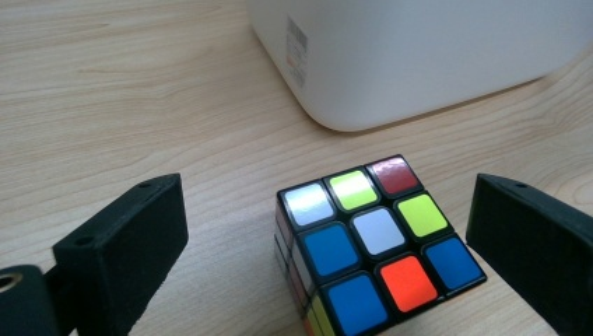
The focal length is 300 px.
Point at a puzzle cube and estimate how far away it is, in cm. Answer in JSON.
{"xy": [375, 259], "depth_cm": 10.1}
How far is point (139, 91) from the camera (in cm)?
21.4
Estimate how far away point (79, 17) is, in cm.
25.8
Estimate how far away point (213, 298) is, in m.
0.141
